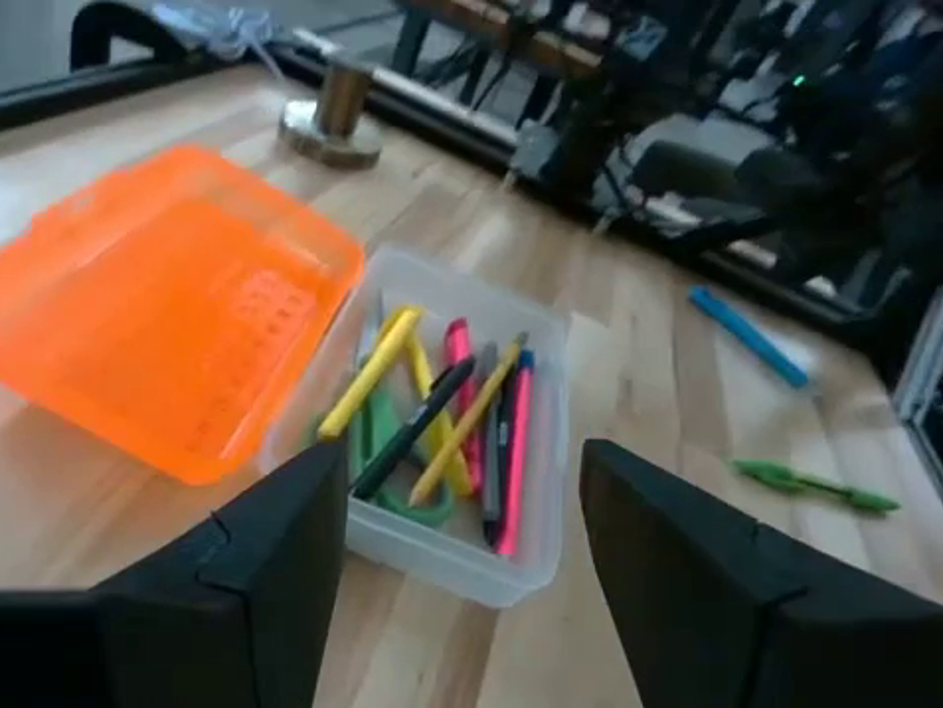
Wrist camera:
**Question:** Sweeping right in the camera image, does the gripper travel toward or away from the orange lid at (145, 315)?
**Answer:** away from

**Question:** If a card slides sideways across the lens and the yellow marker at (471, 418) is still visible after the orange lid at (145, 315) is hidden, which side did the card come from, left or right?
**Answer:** left

